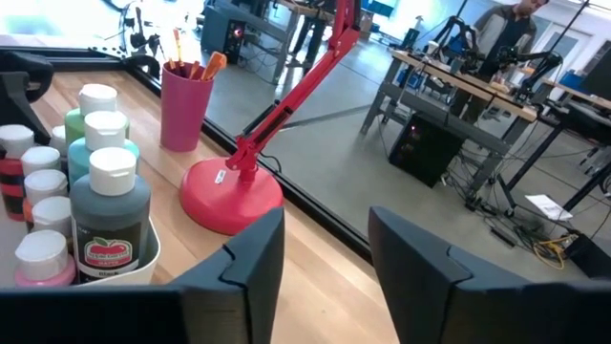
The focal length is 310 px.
Query: to reach the white cap near (41, 252) do the jaws go right?
Result: No.
Query: What's the gripper-frame vertical offset between the gripper's line and the white cap near (41, 252) (cm)? Round it.
Result: down: 7
Query: how far is the pink cup near (185, 94) off the gripper centerline, left or right (cm)? Round it.
Result: left: 19
Query: How much reach is still needed along the approach axis to get level with the pink cup near (185, 94) (cm)? Round it. Digits only.
Result: 37
